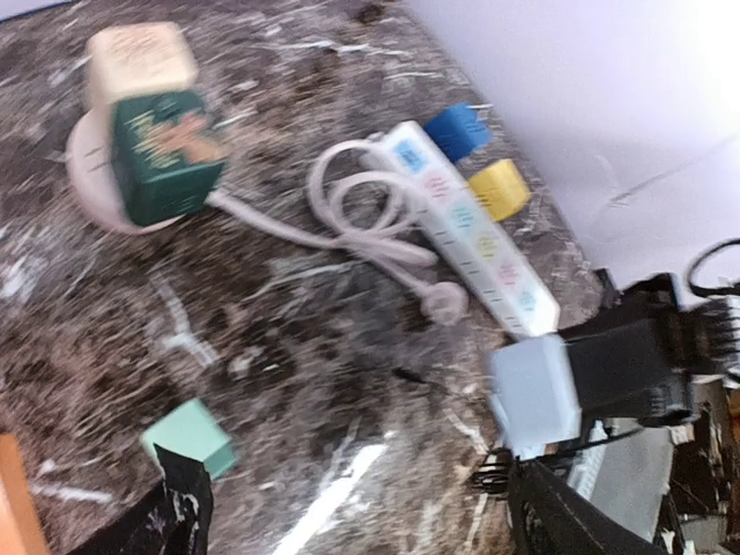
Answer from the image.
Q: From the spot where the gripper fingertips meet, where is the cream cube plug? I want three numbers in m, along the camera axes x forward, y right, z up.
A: (0.089, -0.128, 0.182)
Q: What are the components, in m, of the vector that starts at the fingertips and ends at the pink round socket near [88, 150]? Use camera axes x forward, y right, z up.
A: (0.111, -0.176, 0.136)
